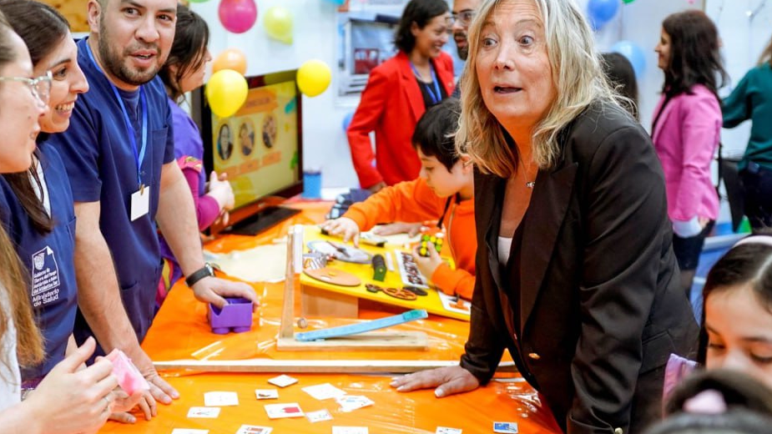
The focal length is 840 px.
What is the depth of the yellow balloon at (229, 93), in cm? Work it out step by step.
Opposite edges: (226, 69), (226, 118)
Real size ≈ 19.7 cm
Apparent size = 118 - 69 = 49 px
Distance = focal length * real size / apparent size = 840 * 19.7 / 49 = 337.7 cm
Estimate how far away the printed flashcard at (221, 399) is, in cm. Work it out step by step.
Opposite edges: (204, 399), (238, 399)
Real size ≈ 8.2 cm
Apparent size = 238 - 204 = 34 px
Distance = focal length * real size / apparent size = 840 * 8.2 / 34 = 202.6 cm
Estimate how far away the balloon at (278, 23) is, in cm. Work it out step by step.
Opposite edges: (278, 5), (278, 42)
Real size ≈ 22.6 cm
Apparent size = 42 - 5 = 37 px
Distance = focal length * real size / apparent size = 840 * 22.6 / 37 = 513.1 cm
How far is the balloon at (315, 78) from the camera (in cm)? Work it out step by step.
Opposite edges: (313, 59), (313, 97)
Real size ≈ 20.9 cm
Apparent size = 97 - 59 = 38 px
Distance = focal length * real size / apparent size = 840 * 20.9 / 38 = 462.0 cm
